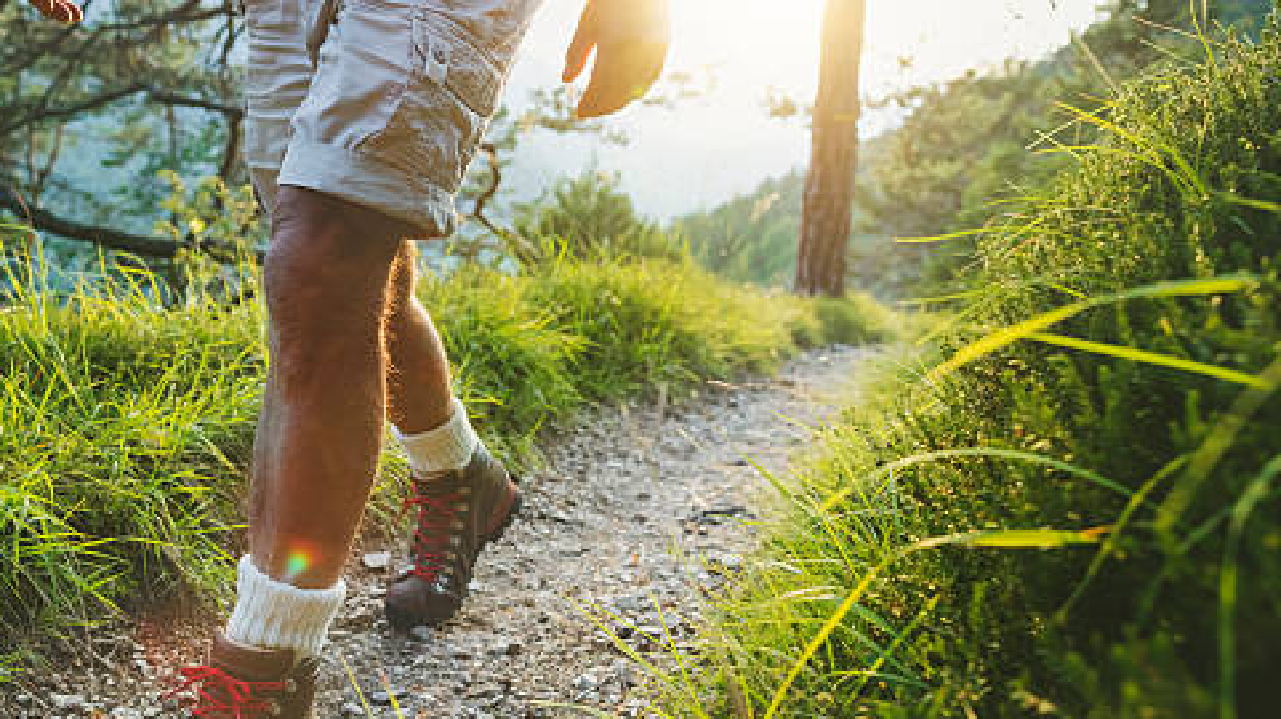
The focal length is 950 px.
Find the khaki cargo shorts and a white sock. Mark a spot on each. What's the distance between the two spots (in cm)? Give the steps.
Khaki cargo shorts: pixel (395, 19), depth ≈ 105.4 cm
White sock: pixel (280, 611), depth ≈ 102.4 cm
Gap across the image ≈ 65.5 cm
Depth gap = 105.4 - 102.4 = 3.0 cm
Distance = sqrt(gap across the image^2 + depth gap^2) = sqrt(65.5^2 + 3.0^2) = 65.6 cm
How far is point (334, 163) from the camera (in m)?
1.015
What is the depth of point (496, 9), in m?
1.123
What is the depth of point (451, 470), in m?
1.468
